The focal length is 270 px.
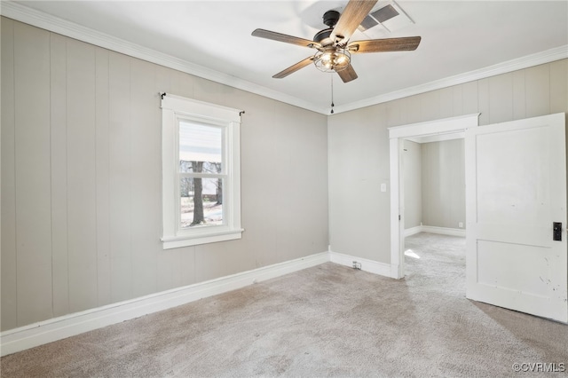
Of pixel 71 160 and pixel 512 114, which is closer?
pixel 71 160

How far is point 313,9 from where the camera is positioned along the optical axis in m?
2.15

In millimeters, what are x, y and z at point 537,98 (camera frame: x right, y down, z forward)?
(2731, -971, 2885)

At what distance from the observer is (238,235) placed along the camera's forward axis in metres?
3.57

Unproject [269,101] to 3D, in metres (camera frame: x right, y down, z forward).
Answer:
(-0.22, -1.30, 3.97)

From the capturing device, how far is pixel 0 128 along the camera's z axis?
2.10 m

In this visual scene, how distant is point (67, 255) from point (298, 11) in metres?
2.90

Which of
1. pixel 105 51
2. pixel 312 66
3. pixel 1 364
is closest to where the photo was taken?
pixel 1 364

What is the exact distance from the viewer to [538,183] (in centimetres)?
276

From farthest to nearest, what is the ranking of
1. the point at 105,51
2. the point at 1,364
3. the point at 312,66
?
the point at 312,66
the point at 105,51
the point at 1,364

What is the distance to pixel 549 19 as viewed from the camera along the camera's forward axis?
7.47 feet

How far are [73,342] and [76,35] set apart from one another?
2.72 meters

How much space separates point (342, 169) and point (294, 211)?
1165 mm

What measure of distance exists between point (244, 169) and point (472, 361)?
3.01 metres

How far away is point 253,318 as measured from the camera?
8.98 feet

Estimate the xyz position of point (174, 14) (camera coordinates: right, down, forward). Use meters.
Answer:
(-0.91, -1.45, 2.23)

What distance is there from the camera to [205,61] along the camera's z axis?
307cm

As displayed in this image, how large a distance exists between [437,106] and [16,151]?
4541 mm

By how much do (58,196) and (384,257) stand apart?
4053 millimetres

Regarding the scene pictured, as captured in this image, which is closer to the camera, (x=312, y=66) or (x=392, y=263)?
(x=312, y=66)

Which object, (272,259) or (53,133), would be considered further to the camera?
(272,259)

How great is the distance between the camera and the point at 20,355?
2121 mm

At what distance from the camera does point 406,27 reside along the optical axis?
2.39 metres
